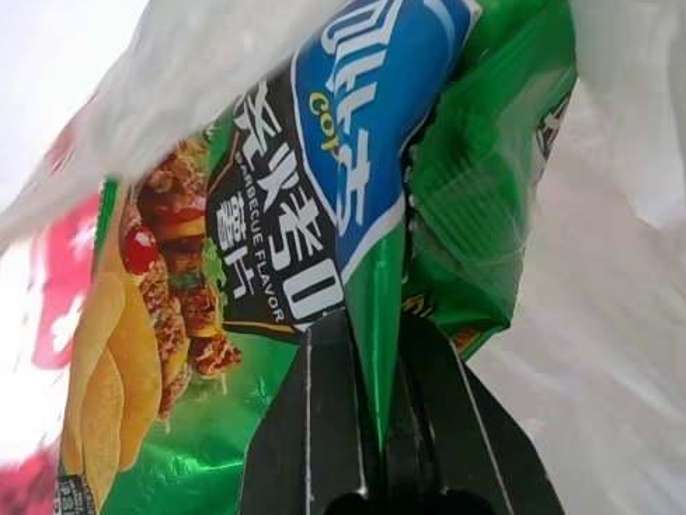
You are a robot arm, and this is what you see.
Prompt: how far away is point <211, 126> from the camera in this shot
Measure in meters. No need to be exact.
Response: 0.15 m.

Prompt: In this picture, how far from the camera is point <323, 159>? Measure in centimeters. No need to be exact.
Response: 10 cm.

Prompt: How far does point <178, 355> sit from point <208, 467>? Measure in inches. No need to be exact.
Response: 1 in.

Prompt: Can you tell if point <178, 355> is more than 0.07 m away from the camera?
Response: Yes.

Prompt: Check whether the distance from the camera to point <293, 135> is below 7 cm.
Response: No.

